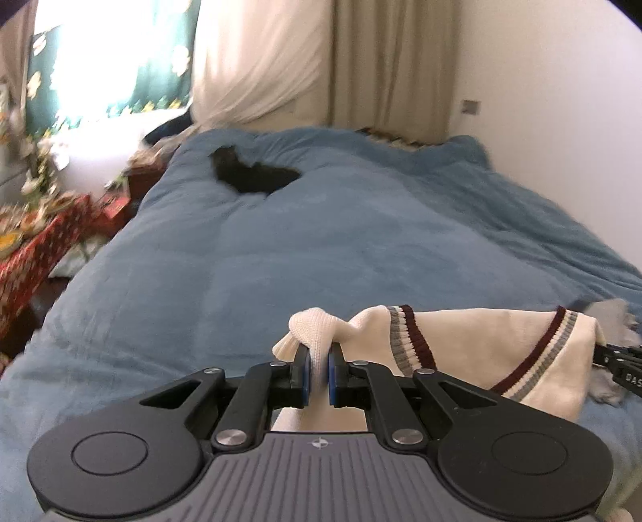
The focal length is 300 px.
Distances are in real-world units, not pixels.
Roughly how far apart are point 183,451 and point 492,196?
1204 millimetres

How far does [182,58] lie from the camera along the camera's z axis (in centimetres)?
125.6

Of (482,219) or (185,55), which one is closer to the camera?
(482,219)

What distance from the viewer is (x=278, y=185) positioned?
3.238 ft

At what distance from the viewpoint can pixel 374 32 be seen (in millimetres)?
1226

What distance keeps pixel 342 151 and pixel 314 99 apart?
531 mm

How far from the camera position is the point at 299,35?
4.104ft

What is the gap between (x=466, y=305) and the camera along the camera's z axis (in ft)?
1.386

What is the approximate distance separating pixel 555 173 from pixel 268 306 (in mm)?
1191

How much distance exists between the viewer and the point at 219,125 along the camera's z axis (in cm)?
144.2

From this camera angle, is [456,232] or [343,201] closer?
[456,232]

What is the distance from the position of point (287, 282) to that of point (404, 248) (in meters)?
0.232

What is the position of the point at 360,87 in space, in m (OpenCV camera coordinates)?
(0.188, -1.113, 1.446)

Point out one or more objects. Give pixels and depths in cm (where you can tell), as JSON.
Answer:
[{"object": "red patterned table", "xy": [36, 249]}, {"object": "blue bedspread", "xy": [321, 241], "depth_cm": 60.1}, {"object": "cream knit sweater", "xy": [482, 345]}]

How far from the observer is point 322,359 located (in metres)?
0.129

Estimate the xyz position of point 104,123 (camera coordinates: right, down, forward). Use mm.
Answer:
(-1535, -1083, 1386)

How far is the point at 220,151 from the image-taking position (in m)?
1.006

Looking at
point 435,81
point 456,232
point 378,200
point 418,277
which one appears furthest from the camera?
point 435,81
